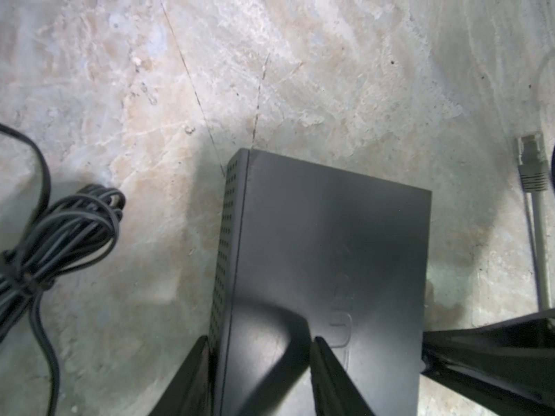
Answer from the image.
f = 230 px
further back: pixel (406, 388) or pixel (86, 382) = pixel (406, 388)
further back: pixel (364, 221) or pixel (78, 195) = pixel (364, 221)
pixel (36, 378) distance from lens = 78 mm
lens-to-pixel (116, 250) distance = 91 mm
